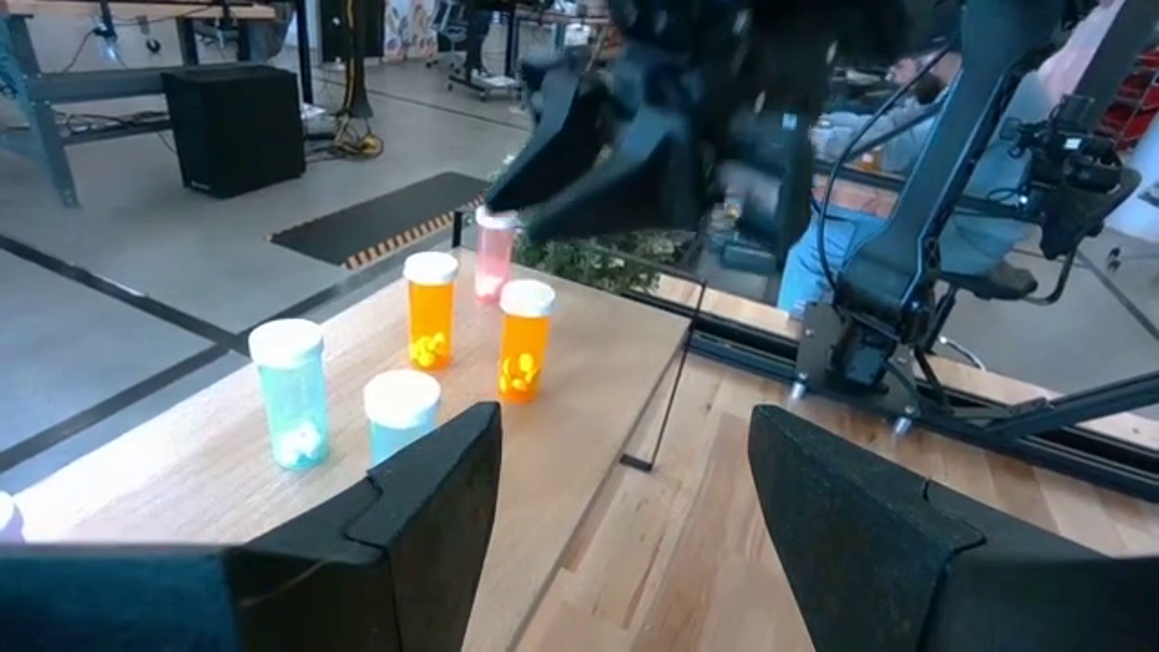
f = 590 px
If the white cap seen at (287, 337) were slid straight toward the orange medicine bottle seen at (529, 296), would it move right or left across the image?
right

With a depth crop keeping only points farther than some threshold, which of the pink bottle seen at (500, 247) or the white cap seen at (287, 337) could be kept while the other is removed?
the pink bottle

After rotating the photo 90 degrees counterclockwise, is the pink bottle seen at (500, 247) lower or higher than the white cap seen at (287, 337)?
higher

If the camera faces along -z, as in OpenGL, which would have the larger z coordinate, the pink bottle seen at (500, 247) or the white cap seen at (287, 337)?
the white cap

